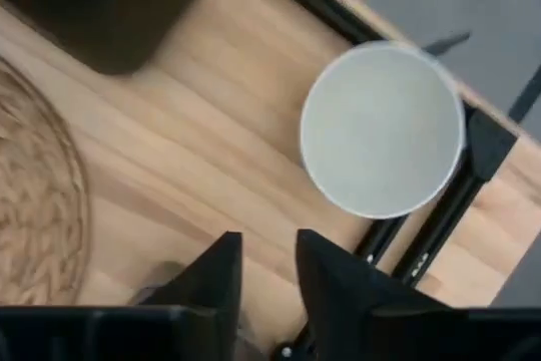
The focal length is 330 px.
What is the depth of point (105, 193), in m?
0.327
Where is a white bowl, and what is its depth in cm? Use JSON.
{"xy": [388, 175], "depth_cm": 30.9}
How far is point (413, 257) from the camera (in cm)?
35.7
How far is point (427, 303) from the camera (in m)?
0.061
